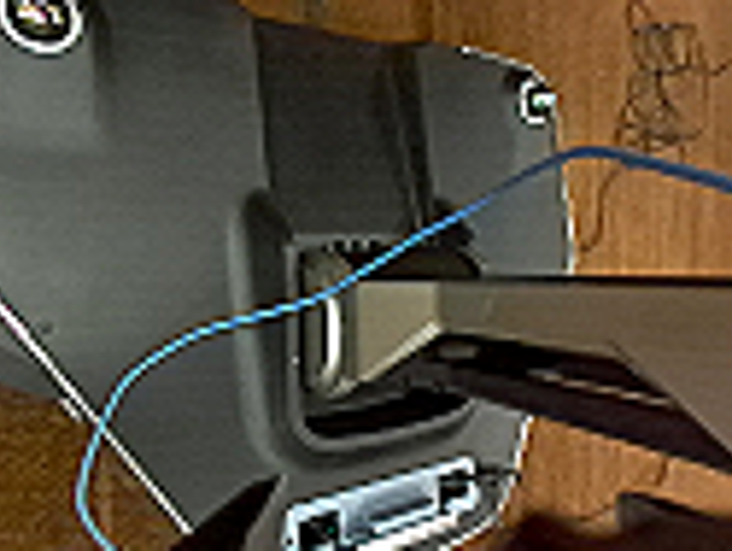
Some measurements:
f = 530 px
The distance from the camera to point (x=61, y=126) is 40 centimeters.
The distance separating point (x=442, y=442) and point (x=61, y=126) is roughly 45 centimeters.
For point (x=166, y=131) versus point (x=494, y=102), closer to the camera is point (x=166, y=131).
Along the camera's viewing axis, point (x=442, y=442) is 55 centimeters out.
